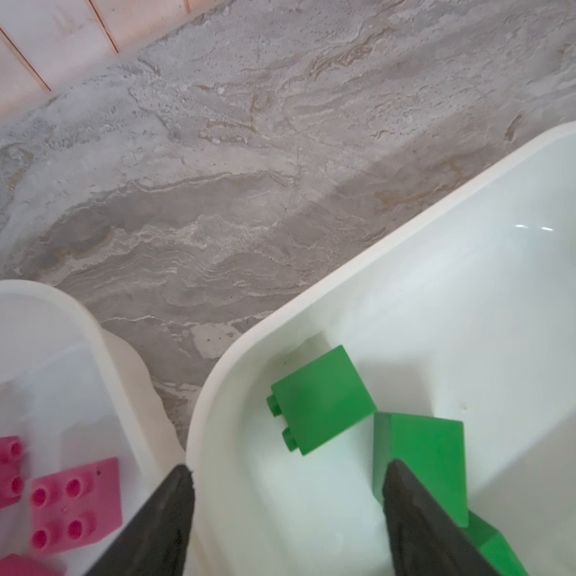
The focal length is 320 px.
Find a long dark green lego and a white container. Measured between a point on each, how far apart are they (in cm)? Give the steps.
Long dark green lego: at (320, 399), depth ≈ 14.7 cm
White container: at (551, 315), depth ≈ 18.3 cm
Gap in the image plane ≈ 13.9 cm
Depth gap = 18.3 − 14.7 = 3.6 cm
Total distance = √(gap in the image plane² + depth gap²) = √(13.9² + 3.6²) = 14.4 cm
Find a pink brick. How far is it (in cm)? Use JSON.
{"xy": [74, 498], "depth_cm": 14.8}
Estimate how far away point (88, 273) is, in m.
0.20
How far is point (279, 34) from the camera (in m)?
0.25
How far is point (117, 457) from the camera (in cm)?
17.2
